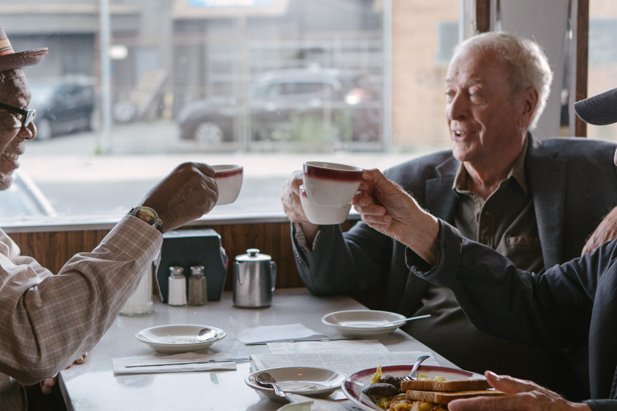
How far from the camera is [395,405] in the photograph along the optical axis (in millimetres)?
1366

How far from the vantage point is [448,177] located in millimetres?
2719

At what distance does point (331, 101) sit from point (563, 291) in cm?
193

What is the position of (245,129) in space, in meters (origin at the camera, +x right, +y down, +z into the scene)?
(-0.29, -0.35, 3.53)

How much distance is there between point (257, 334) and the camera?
6.68 ft

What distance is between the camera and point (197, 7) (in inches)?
133

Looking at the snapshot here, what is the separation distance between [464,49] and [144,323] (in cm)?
147

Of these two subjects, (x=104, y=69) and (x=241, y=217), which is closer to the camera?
(x=241, y=217)

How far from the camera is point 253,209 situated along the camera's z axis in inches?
117

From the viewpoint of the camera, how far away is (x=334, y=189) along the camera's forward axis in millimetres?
1824

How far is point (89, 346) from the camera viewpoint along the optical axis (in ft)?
4.92

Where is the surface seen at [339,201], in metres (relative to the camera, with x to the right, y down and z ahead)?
(0.07, -0.01, 1.85)

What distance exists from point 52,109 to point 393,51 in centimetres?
147

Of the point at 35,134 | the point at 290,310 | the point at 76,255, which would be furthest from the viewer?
the point at 290,310

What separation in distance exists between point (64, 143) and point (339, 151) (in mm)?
1129

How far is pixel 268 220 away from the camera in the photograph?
282cm

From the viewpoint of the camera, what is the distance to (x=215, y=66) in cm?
343

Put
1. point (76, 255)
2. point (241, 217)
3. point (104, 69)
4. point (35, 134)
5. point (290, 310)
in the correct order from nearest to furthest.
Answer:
1. point (76, 255)
2. point (35, 134)
3. point (290, 310)
4. point (241, 217)
5. point (104, 69)

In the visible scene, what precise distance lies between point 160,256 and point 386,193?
793 mm

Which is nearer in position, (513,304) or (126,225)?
(126,225)

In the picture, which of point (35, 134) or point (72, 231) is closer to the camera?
point (35, 134)

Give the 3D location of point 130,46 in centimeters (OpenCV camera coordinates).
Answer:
(-78, -70, 334)

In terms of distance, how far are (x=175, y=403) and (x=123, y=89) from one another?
226 centimetres
